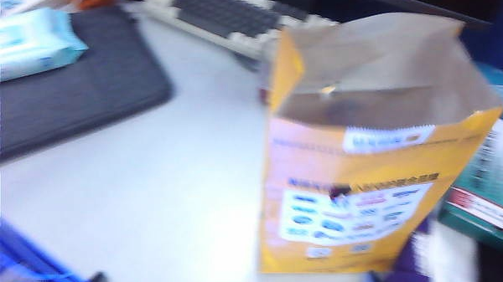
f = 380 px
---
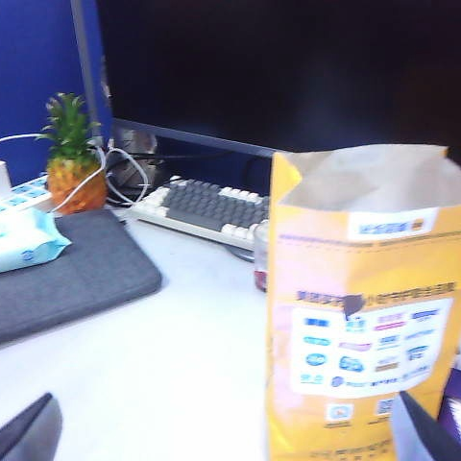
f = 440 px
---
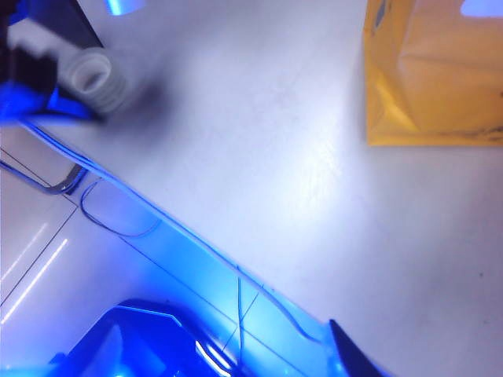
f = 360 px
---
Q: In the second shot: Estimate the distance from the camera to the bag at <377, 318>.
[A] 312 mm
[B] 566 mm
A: A
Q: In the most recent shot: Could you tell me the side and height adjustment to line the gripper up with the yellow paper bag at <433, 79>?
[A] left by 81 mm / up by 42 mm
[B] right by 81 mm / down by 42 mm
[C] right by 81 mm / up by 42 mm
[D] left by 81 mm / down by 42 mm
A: C
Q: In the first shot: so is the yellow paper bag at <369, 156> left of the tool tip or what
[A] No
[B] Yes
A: A
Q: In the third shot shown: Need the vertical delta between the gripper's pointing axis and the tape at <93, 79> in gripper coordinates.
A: Up by 9 mm.
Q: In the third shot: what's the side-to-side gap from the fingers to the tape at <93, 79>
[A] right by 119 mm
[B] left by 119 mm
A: B
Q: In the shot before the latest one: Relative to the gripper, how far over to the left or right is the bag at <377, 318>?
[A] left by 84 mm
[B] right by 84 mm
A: B
